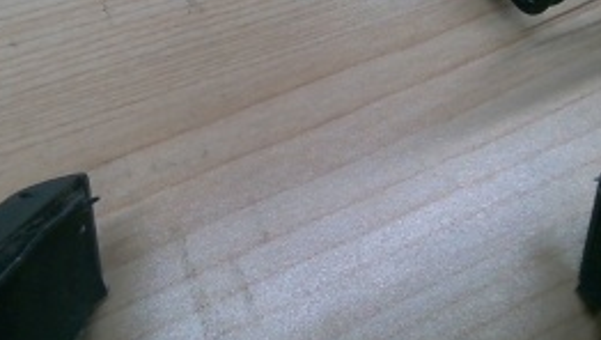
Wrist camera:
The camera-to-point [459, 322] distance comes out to 0.094 metres.
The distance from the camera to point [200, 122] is 0.112 metres.
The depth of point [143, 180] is 0.105 metres.
